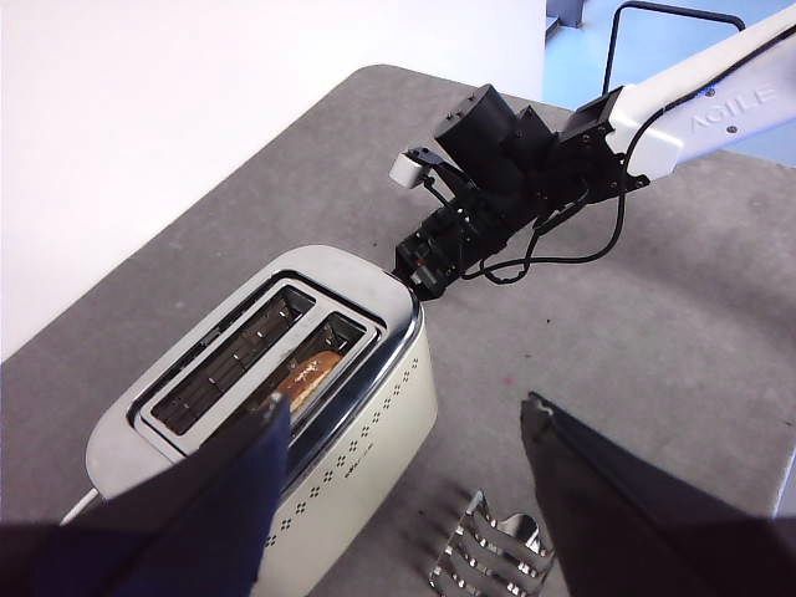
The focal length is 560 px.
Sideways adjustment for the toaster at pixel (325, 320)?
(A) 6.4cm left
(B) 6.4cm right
A

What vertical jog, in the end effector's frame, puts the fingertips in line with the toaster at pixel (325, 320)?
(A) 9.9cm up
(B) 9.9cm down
B

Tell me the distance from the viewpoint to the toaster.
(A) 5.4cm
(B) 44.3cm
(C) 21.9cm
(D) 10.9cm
B

